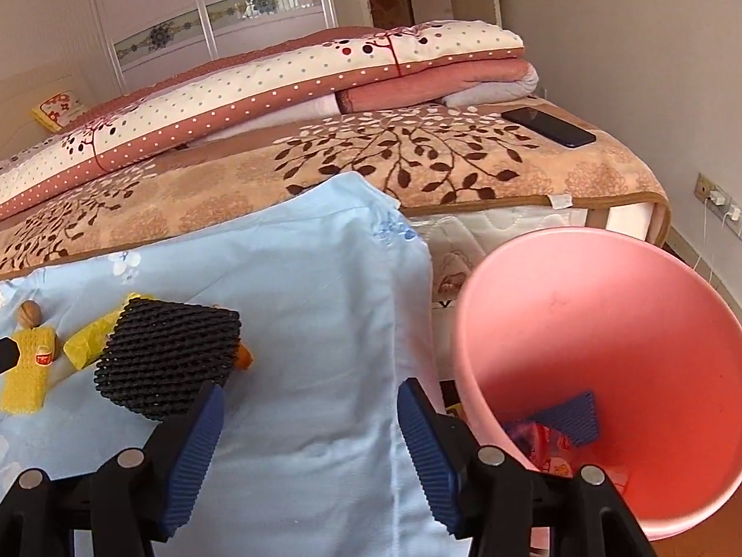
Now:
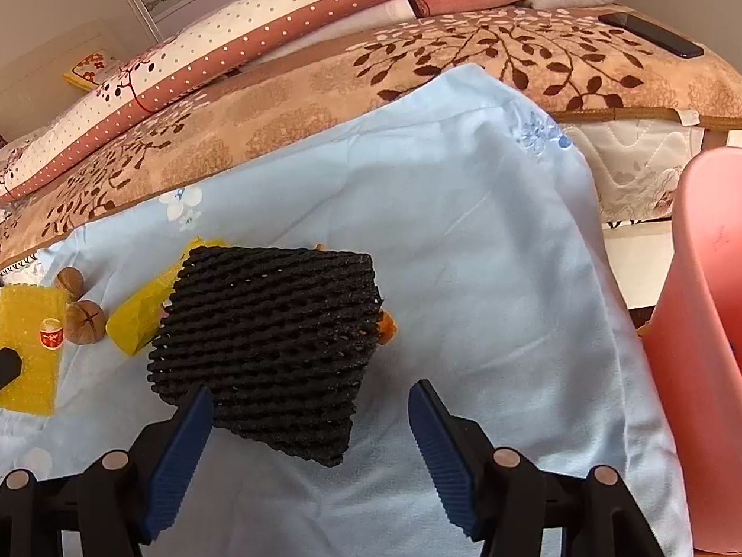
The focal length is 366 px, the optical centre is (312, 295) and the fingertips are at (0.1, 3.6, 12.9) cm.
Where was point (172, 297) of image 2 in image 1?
[114, 329]
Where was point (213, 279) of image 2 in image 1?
[142, 320]
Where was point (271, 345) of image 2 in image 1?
[173, 361]
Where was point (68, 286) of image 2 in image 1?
[30, 315]
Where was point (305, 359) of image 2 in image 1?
[191, 370]
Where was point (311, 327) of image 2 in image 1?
[197, 351]
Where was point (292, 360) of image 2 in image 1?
[184, 370]
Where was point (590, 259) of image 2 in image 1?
[394, 320]
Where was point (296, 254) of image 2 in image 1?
[193, 308]
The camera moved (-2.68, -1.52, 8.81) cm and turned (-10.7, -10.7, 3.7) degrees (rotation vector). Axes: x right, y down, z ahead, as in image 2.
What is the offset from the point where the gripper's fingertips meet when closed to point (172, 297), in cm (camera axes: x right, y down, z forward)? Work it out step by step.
Same point in image 1: (114, 329)
Lens distortion: too large to triangulate
Depth by eye ≈ 16.0 cm
Right of the camera ≈ -6.5 cm
Down from the camera ≈ 0.1 cm
Offset = (right, down, depth) - fingertips = (-6.5, 0.1, 16.0) - (0.1, 3.6, 12.9) = (-6.6, -3.5, 3.1) cm
Is that point where the fingertips would close? no
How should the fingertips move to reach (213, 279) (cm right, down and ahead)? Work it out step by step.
Same point in image 1: (142, 320)
Lens distortion: too large to triangulate
Depth by eye ≈ 15.8 cm
Right of the camera = (x - centre x) · depth / focal length = (213 - 312) · 15.8 / 366 = -4.3 cm
Down from the camera = (y - centre y) · depth / focal length = (279 - 295) · 15.8 / 366 = -0.7 cm
Offset = (right, down, depth) - fingertips = (-4.3, -0.7, 15.8) - (0.1, 3.6, 12.9) = (-4.4, -4.3, 2.9) cm
Is that point where the fingertips would close? no
